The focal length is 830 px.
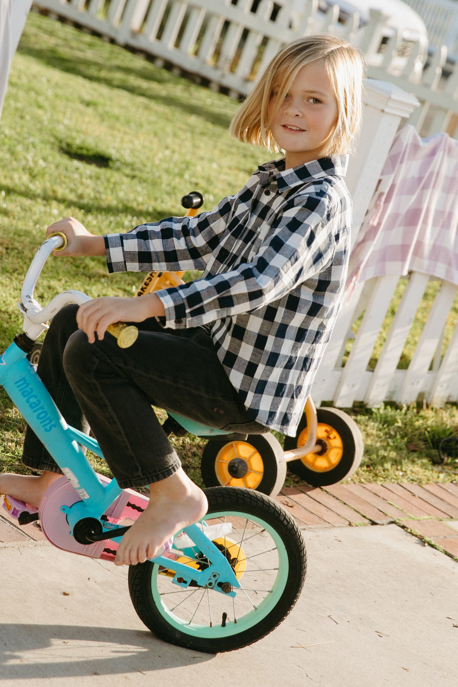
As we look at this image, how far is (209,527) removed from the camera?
243 centimetres

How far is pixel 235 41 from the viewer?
10.0 m

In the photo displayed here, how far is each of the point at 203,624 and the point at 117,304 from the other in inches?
45.2

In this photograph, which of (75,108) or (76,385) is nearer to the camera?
(76,385)

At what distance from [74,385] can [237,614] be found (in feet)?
3.13

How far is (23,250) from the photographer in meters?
4.71

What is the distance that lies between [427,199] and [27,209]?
248 cm

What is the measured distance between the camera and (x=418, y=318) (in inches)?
233

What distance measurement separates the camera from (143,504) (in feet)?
7.88

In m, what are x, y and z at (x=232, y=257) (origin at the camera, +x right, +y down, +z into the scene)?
(0.01, -0.25, 2.41)

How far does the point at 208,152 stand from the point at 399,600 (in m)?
5.44

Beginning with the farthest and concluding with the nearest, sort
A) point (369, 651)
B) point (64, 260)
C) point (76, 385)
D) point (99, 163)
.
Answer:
point (99, 163) > point (64, 260) > point (369, 651) > point (76, 385)

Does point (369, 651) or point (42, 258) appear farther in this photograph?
point (369, 651)

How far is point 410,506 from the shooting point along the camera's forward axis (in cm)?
384

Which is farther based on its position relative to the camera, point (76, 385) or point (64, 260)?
point (64, 260)

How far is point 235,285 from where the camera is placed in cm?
204

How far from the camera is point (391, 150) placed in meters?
3.93

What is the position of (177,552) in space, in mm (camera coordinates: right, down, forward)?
(-149, 601, 2408)

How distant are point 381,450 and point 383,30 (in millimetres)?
7709

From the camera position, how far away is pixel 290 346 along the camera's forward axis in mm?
2236

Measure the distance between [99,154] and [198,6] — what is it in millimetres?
4441

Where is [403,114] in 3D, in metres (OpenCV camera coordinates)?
(0.79, -1.04, 3.78)

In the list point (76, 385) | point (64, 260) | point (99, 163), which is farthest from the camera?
point (99, 163)
